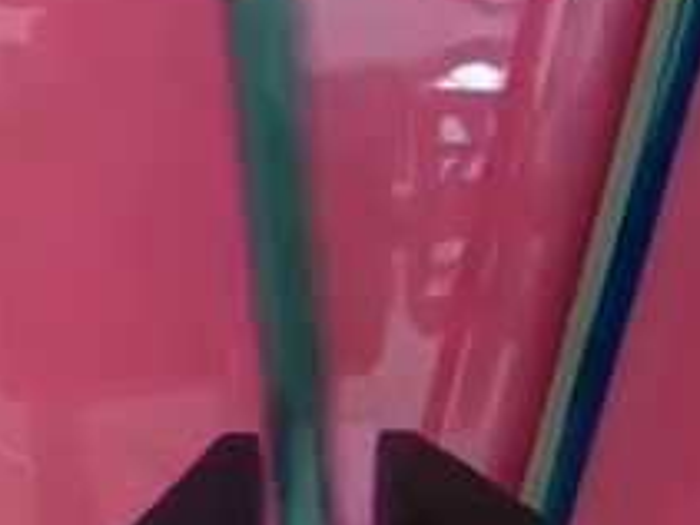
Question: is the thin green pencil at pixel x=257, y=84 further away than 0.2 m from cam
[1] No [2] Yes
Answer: 1

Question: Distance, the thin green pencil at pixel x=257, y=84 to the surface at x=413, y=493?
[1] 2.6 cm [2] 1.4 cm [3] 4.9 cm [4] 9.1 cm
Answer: 3

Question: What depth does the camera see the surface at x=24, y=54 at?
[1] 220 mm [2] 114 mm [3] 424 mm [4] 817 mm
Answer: 2

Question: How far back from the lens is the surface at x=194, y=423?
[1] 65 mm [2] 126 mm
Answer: 2

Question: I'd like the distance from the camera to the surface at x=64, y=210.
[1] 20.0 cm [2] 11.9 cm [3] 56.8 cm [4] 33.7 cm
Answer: 2

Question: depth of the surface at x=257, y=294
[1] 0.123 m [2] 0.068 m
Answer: 1

